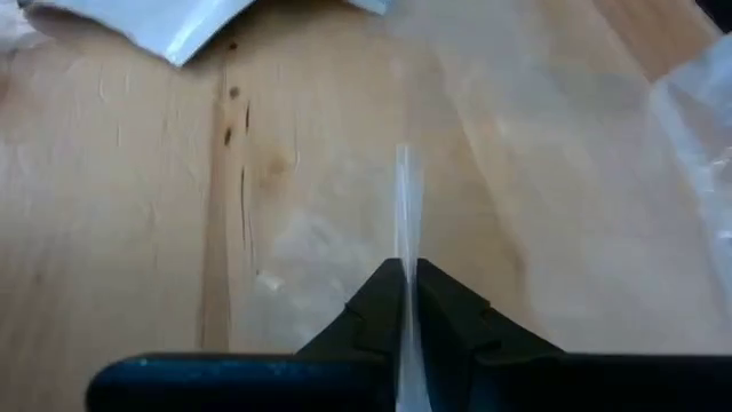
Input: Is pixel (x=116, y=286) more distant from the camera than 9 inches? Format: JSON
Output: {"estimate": false}
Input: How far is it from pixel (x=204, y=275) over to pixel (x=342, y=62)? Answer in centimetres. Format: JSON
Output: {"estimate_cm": 10.3}
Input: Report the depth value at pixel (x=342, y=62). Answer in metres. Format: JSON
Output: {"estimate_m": 0.160}
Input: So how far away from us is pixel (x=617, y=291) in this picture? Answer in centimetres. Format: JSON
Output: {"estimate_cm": 11.9}
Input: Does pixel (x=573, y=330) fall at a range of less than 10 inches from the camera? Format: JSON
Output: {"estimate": true}
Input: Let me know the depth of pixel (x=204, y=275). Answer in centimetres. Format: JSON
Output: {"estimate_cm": 11.6}
